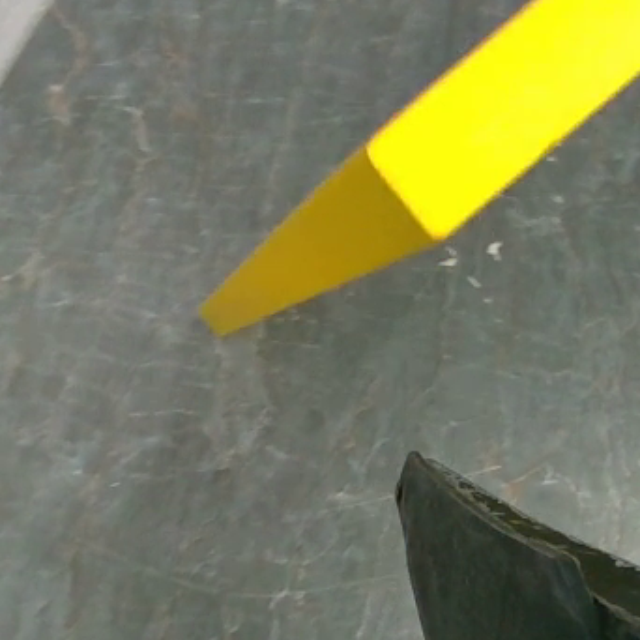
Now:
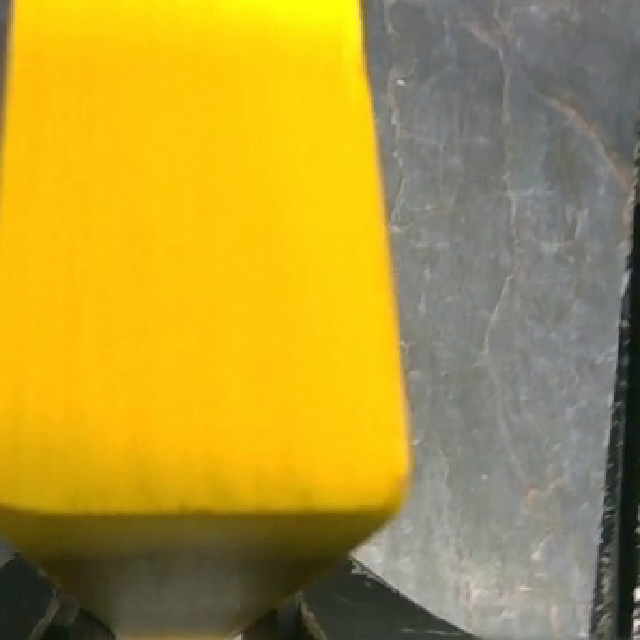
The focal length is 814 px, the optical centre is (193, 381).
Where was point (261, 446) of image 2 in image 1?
moved
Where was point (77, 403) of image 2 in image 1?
moved
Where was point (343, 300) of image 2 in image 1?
moved
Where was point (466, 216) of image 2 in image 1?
out of view
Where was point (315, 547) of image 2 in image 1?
on the gripper
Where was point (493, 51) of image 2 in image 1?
out of view
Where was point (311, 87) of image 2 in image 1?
moved
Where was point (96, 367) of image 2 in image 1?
moved
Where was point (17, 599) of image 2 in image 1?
on the gripper
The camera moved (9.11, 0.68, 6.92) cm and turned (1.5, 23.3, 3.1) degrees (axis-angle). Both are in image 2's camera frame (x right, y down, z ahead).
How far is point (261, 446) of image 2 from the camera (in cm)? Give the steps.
Same point in image 1: it moved, so can't triangulate
Depth by eye ≈ 5.3 cm
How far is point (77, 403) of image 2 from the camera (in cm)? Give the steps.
Same point in image 1: it moved, so can't triangulate
Depth by eye ≈ 5.3 cm
